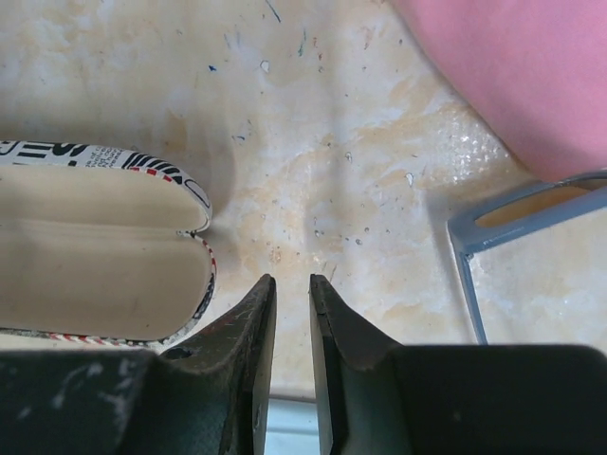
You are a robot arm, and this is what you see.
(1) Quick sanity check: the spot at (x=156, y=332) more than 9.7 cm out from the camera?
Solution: Yes
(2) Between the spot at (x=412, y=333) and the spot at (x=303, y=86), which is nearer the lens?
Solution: The spot at (x=303, y=86)
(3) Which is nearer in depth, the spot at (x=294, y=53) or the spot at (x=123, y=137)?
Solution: The spot at (x=294, y=53)
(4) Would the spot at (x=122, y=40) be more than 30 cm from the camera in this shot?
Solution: No
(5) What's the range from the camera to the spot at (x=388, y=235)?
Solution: 18.3 cm
